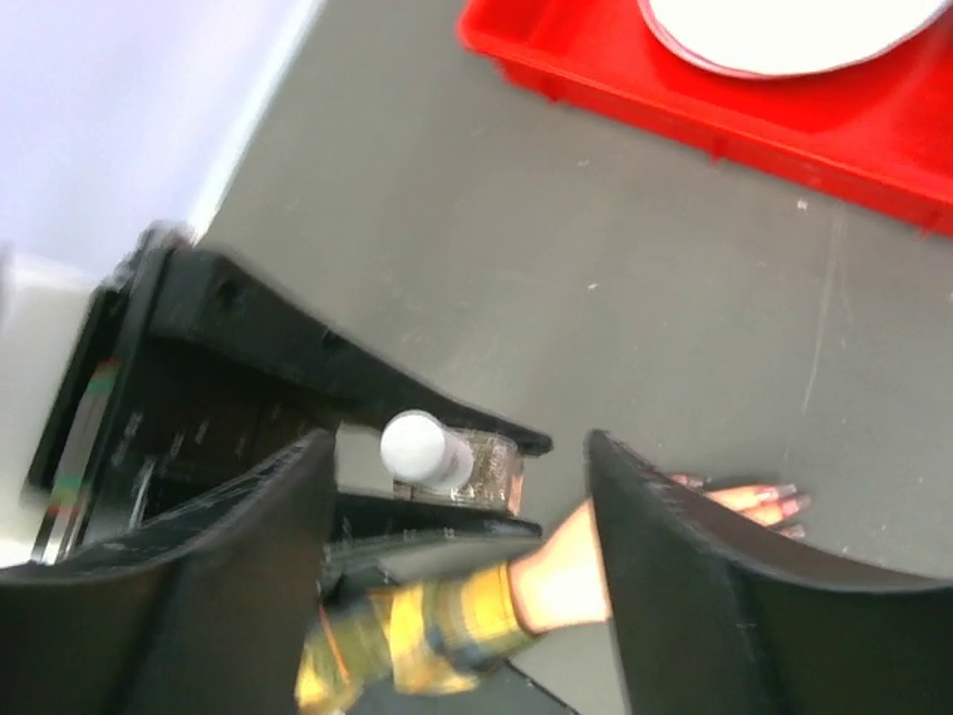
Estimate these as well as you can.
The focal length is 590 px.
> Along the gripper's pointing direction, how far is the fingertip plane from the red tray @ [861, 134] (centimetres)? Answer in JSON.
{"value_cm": 31.1}
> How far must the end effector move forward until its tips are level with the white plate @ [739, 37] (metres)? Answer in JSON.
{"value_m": 0.374}
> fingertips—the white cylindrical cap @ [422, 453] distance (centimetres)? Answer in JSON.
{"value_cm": 1.8}
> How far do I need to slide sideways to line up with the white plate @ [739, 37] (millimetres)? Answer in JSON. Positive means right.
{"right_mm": 198}
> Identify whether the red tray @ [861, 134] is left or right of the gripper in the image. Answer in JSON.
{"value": "right"}
